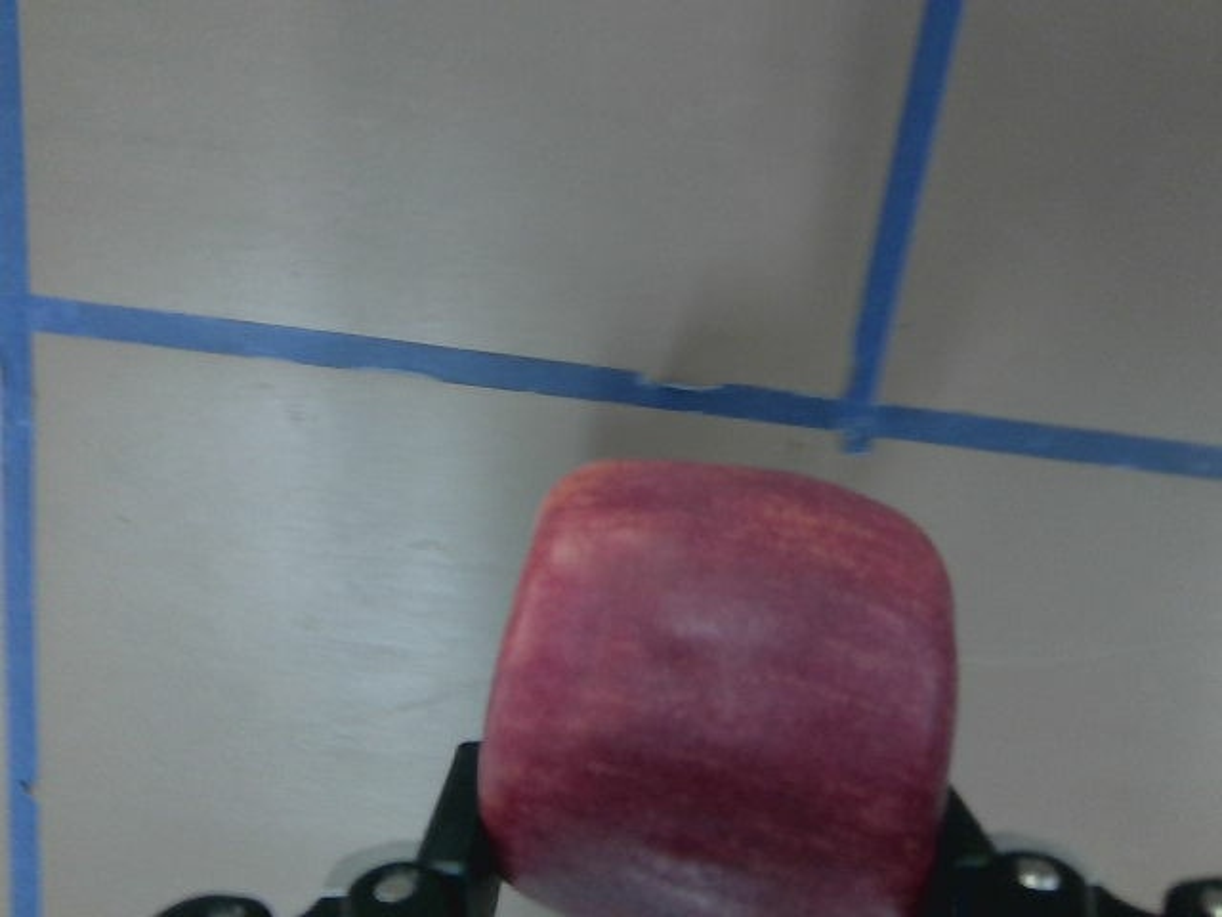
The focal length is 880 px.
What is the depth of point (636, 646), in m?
0.122
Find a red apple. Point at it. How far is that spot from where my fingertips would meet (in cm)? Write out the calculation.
Where the fingertips would meet: at (684, 779), depth ≈ 16.0 cm
Red apple: at (722, 705), depth ≈ 12.1 cm
Ahead = object depth − fingertip depth = 12.1 − 16.0 = -3.9 cm
Right of the fingertips ≈ 0.2 cm
Down from the fingertips ≈ -2.4 cm
Distance = √(ahead² + right² + down²) = √((-3.9)² + 0.2² + (-2.4)²) = 4.6 cm
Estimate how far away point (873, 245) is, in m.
0.246
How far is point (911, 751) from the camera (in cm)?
12.2
